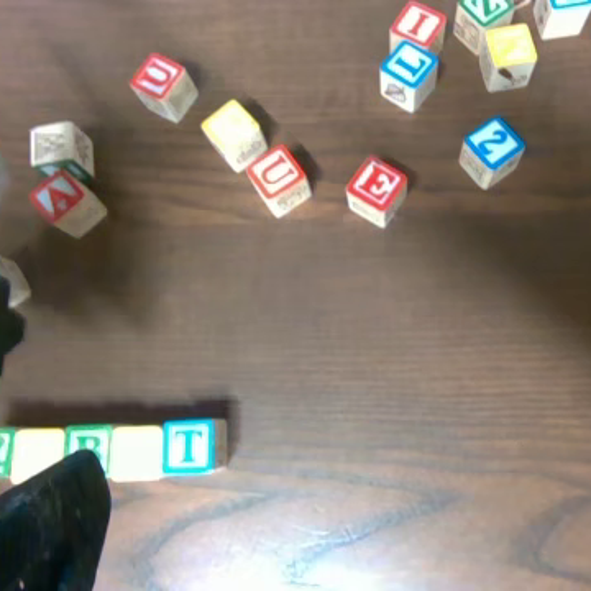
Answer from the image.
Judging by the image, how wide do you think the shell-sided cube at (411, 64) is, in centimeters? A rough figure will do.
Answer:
Measured across, the shell-sided cube at (411, 64) comes to 4 cm.
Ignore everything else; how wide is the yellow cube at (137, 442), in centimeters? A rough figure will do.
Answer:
Edge to edge, the yellow cube at (137, 442) spans 3 cm.
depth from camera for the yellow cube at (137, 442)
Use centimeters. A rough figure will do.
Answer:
The depth of the yellow cube at (137, 442) is 31 cm.
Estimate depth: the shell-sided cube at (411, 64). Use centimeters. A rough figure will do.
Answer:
From where the picture was taken, the shell-sided cube at (411, 64) is about 36 cm away.
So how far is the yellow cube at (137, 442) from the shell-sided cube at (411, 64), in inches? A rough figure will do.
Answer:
The yellow cube at (137, 442) and the shell-sided cube at (411, 64) are 12 in apart.
